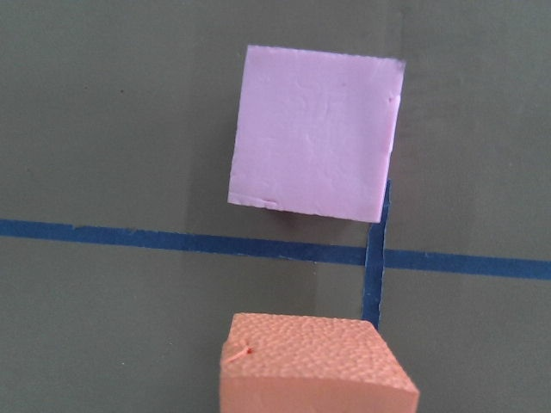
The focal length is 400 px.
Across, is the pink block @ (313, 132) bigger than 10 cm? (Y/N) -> N
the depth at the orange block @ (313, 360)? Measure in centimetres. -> 11.7 cm
